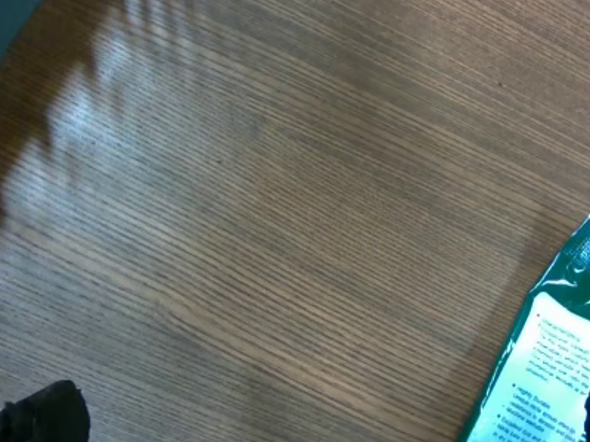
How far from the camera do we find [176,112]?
0.22 m

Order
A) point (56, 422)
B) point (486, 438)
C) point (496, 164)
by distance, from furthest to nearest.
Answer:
point (496, 164), point (486, 438), point (56, 422)

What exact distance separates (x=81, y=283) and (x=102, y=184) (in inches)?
1.67

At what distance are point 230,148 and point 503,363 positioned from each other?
0.16 m

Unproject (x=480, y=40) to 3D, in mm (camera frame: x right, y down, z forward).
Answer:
(91, -89, 230)

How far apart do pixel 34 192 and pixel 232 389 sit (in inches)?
4.63

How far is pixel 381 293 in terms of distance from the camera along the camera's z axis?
0.21 meters

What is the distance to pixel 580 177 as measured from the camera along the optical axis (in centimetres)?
22.7

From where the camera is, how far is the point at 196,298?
210mm

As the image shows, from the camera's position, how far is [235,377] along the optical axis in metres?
0.21

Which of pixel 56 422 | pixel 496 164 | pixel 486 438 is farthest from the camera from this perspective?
pixel 496 164

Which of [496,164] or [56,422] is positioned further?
[496,164]

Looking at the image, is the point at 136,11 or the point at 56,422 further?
the point at 136,11

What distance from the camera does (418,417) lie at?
0.21 meters

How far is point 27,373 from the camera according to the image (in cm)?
20.3

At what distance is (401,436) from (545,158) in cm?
15.0

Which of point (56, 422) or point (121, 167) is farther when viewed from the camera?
point (121, 167)

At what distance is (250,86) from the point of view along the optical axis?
22.1 centimetres

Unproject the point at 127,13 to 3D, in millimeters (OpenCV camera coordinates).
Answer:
(-73, -91, 220)

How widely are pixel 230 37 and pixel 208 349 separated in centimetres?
13.9

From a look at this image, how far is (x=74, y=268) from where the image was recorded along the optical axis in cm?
20.8

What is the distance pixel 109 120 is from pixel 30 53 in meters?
0.04

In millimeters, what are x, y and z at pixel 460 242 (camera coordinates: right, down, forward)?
(78, 10, 220)
